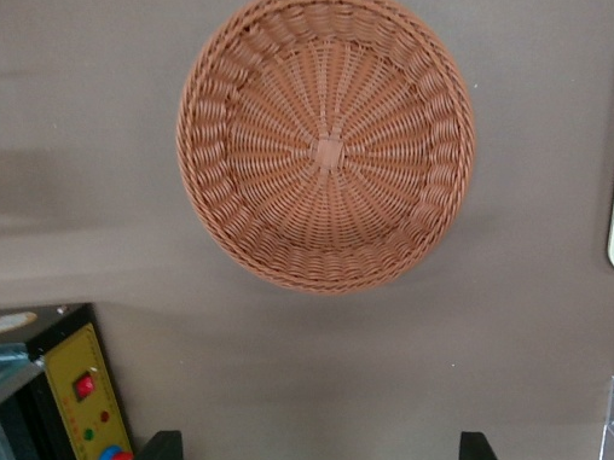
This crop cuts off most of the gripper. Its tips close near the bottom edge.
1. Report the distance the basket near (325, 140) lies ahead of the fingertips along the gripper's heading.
36.5 cm
